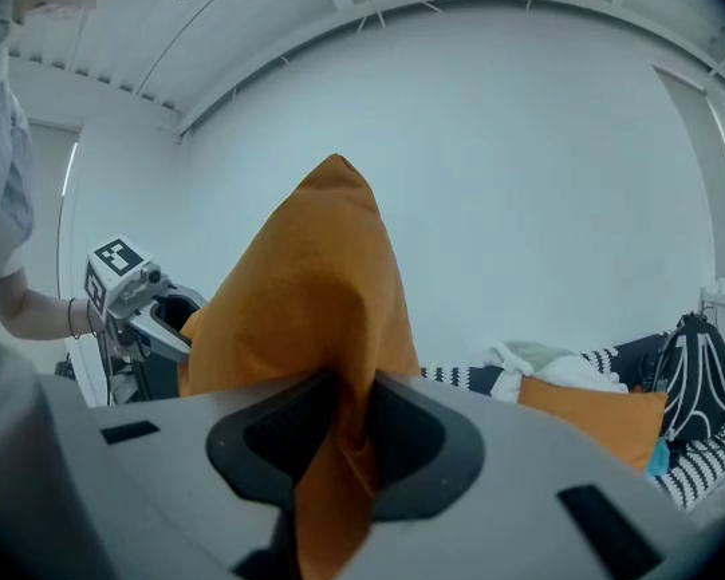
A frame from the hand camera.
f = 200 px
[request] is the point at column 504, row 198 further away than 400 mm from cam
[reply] Yep.
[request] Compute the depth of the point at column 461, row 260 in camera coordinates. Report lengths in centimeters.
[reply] Approximately 77.5 cm.
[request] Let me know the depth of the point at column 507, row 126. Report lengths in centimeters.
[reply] Approximately 61.8 cm.
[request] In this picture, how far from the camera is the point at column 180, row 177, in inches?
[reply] Approximately 53.1 in.
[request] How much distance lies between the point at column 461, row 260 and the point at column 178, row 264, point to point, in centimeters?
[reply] Approximately 217.8 cm.
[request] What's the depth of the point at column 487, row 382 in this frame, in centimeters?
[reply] Approximately 72.5 cm.
